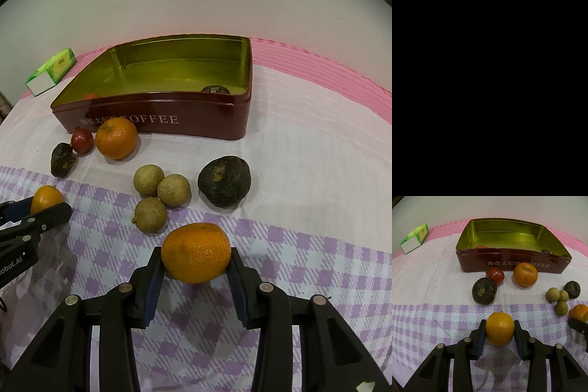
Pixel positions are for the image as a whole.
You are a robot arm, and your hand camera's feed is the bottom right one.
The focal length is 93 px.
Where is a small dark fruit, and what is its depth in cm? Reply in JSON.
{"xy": [572, 289], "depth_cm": 14.2}
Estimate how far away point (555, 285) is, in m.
0.166
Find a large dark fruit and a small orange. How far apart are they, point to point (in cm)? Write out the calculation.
Large dark fruit: pixel (484, 293), depth ≈ 12.2 cm
Small orange: pixel (499, 329), depth ≈ 9.5 cm
Gap in the image plane ≈ 4.4 cm
Depth gap = 12.2 − 9.5 = 2.7 cm
Straight-line distance = √(gap in the image plane² + depth gap²) = √(4.4² + 2.7²) = 5.2 cm
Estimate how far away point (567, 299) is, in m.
0.135
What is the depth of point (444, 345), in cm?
6.4
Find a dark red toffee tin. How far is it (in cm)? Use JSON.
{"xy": [476, 264], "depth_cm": 14.6}
